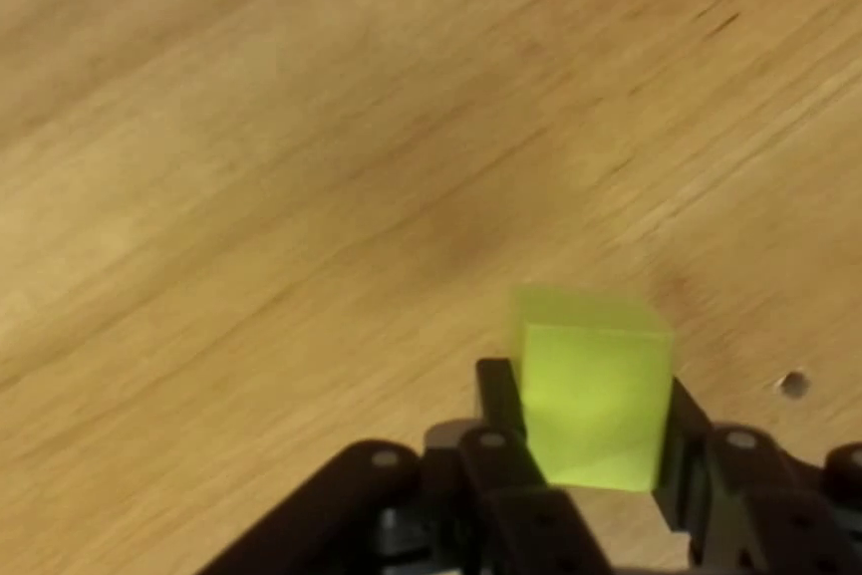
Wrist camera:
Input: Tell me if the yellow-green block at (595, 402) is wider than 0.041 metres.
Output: No.
